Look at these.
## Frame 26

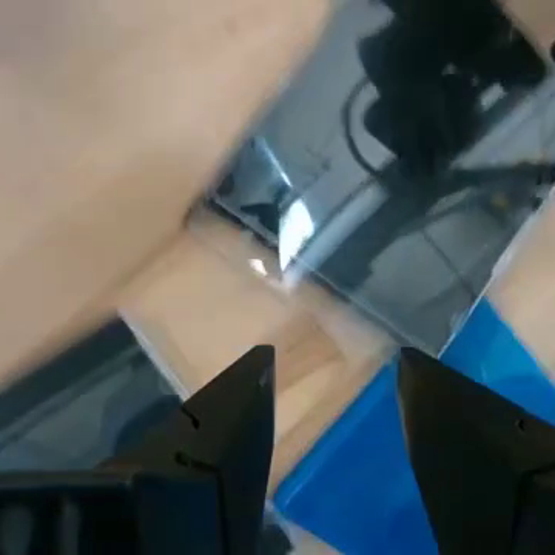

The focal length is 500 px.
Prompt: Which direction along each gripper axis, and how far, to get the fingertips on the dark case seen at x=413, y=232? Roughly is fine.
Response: 42 mm right, 2 mm up and 116 mm forward to get there.

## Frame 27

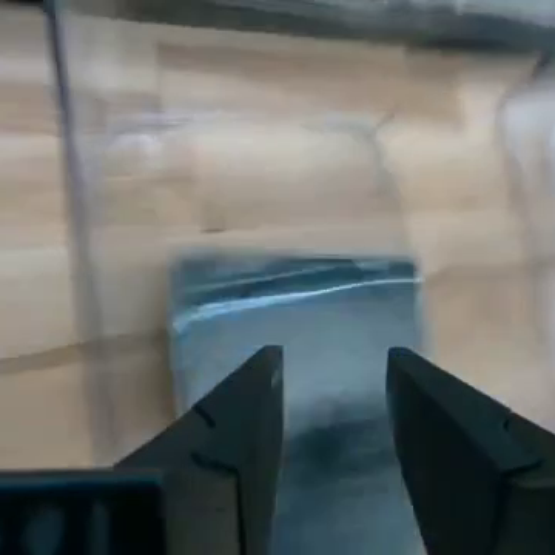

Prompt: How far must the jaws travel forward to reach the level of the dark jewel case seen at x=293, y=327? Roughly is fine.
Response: Around 99 mm to go.

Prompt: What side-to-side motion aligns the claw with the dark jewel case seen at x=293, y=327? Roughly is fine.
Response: Just about 11 mm left.

